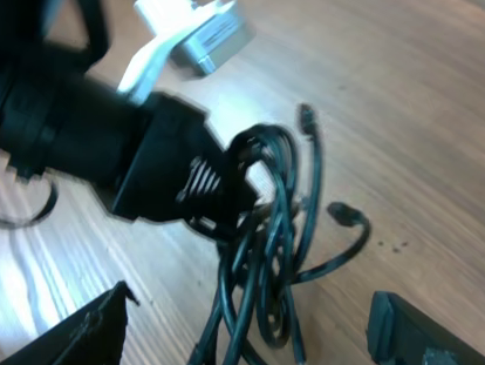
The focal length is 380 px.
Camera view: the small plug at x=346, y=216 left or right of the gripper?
Right.

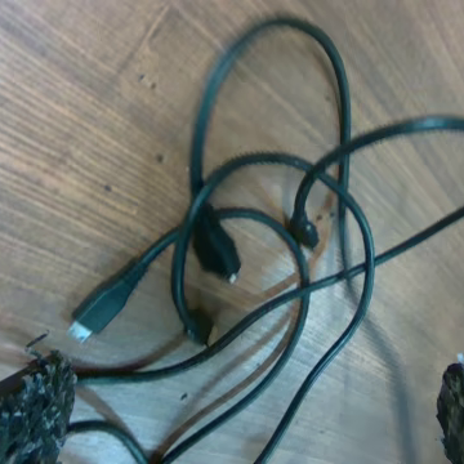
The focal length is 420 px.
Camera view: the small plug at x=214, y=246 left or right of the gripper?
Left.

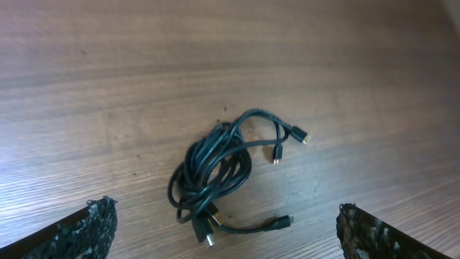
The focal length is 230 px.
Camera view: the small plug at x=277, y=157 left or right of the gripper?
Right.

